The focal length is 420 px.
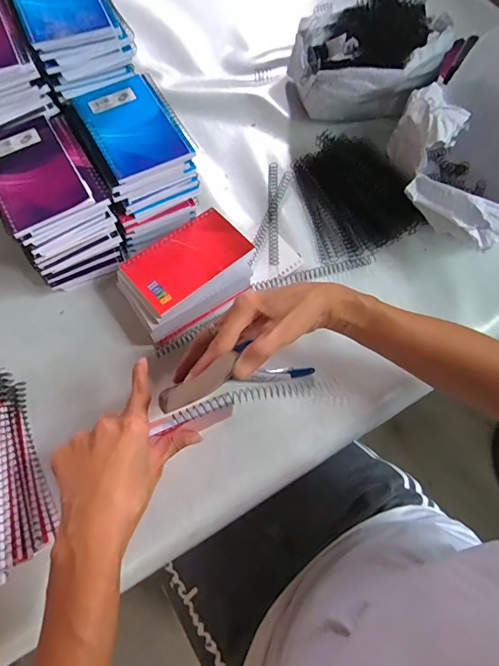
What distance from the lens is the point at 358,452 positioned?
0.58 metres

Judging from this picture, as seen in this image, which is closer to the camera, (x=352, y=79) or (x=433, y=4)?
(x=352, y=79)

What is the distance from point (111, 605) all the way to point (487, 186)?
632 millimetres

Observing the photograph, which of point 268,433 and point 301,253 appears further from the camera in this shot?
point 301,253

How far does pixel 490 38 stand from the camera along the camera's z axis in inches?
19.00

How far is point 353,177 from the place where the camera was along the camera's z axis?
0.54m

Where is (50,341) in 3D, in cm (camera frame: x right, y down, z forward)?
(-22.2, 0.9, 46.6)

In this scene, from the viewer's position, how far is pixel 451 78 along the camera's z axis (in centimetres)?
54.1

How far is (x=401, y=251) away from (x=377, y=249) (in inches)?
1.25

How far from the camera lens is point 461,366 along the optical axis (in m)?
0.38

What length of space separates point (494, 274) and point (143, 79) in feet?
1.61

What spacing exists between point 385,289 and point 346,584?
0.33 m

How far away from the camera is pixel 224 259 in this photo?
46.0cm

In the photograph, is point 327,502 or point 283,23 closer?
point 327,502

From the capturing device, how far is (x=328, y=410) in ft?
1.46

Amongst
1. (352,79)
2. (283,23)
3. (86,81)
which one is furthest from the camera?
(283,23)

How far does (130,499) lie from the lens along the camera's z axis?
304 mm

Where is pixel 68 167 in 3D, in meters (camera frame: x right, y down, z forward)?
(-0.181, -0.166, 0.417)

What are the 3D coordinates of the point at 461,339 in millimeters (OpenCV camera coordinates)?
(198, 6, 388)

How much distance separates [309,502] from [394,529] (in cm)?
11.8

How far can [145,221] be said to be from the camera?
1.574 ft

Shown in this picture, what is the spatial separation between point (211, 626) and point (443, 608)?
13.00 inches

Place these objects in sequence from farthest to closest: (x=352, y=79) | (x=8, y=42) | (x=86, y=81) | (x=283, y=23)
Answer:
(x=283, y=23) → (x=352, y=79) → (x=86, y=81) → (x=8, y=42)
